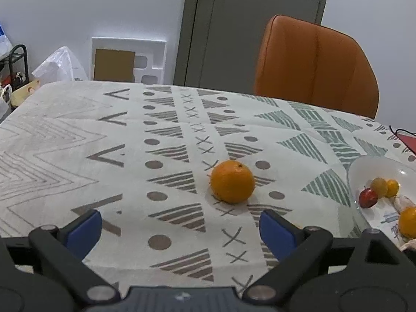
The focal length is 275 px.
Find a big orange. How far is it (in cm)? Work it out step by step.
Position in the image: (232, 181)
Endpoints: (210, 187), (254, 176)
Size in pixels = sqrt((254 - 210)^2 + (187 - 176)^2) = 45 px
True size ≈ 4.3 cm
Distance from the camera = focal length * true size / size in pixels = 275 * 4.3 / 45 = 26.3 cm
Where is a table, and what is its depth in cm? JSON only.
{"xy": [45, 138], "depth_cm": 30.3}
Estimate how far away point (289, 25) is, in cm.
68.4
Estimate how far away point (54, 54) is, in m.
1.387
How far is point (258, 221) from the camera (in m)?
0.240
